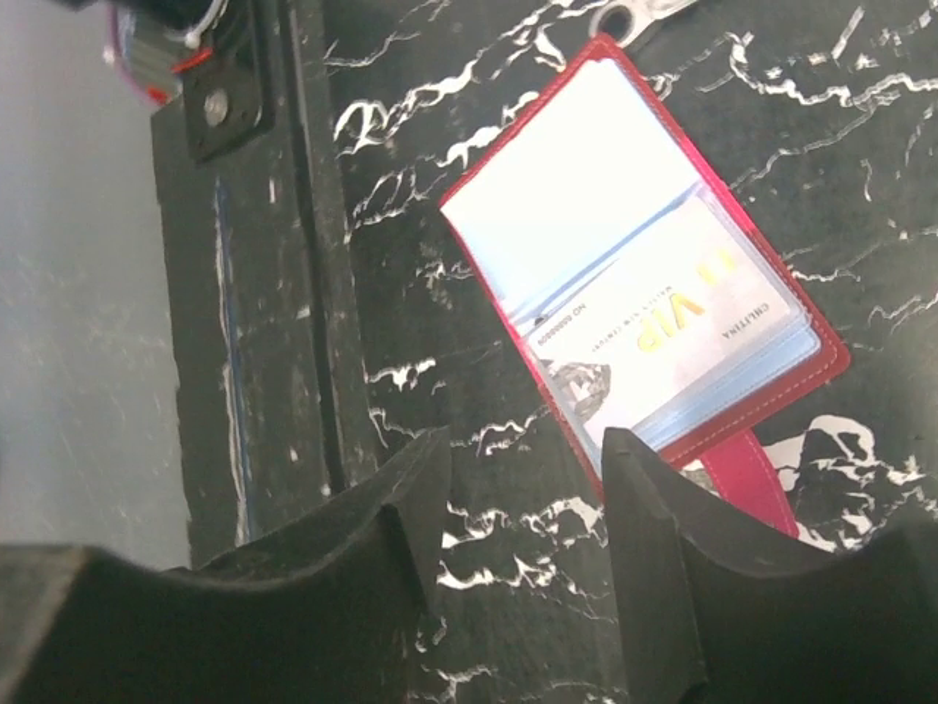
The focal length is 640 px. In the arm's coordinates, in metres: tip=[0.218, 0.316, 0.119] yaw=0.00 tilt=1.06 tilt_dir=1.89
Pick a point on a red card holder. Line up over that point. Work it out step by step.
Red card holder: pixel (827, 363)
Spot straight below the gripper: (659, 432)
Offset right in the image ≈ 0.060 m
Offset up in the image ≈ 0.023 m
Image right, in the arm's axes = (cos(yaw), sin(yaw)) = (cos(0.00), sin(0.00)) = (1.000, 0.000)
Image up, in the arm's axes = (-sin(yaw), cos(yaw)) = (0.000, 1.000)
Move = offset right · image right + offset up · image up = 0.060 · (1.000, 0.000) + 0.023 · (0.000, 1.000) = (0.060, 0.023) m
Goal = tip + move = (0.218, 0.316) + (0.060, 0.023) = (0.278, 0.339) m
Distance to move = √(0.060² + 0.023²) = 0.064 m
Lined up before moving (within 0.02 m)? 0.064 ≥ 0.02, so no
